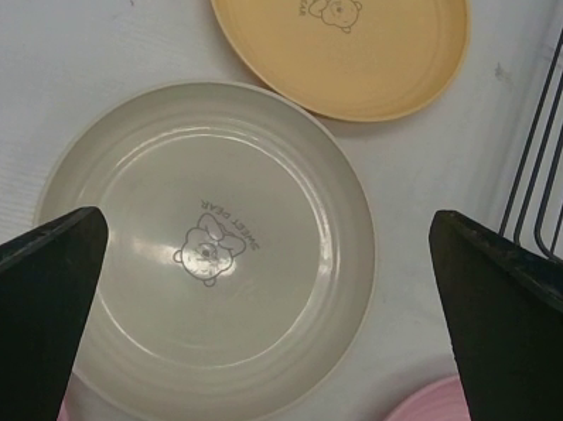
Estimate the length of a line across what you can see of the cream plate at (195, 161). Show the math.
Real span: about 19.4 cm
Edge pixels: (166, 88), (258, 417)
Span in pixels = sqrt((258 - 166)^2 + (417 - 88)^2) = 342 px
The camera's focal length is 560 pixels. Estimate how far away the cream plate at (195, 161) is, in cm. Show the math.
Depth = focal length * real span / span in pixels = 560 * 19.4 / 342 = 31.8 cm
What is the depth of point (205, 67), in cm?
36.6
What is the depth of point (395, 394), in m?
0.34
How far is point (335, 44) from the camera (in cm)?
39.8
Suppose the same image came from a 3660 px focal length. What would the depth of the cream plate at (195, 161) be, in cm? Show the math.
Depth = focal length * real span / span in pixels = 3660 * 19.4 / 342 = 207.6 cm
